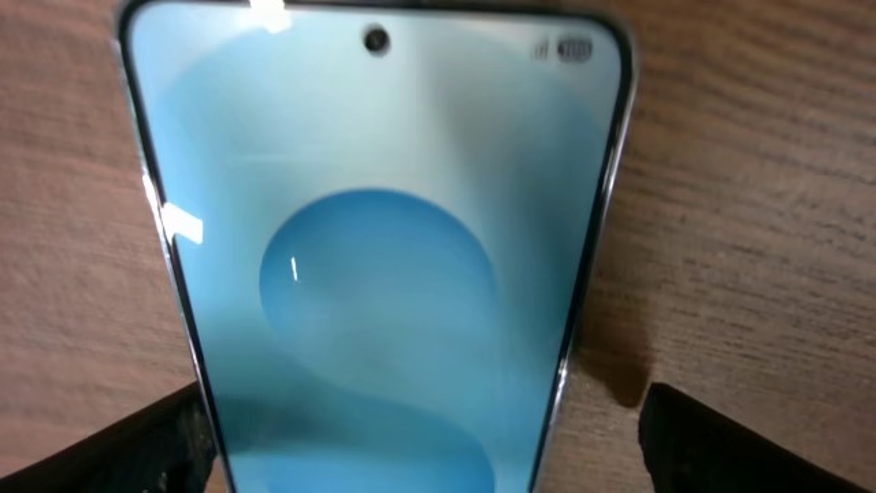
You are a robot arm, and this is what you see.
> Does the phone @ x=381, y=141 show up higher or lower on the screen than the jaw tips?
higher
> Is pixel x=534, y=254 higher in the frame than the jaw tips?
yes
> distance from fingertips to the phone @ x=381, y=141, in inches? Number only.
2.3
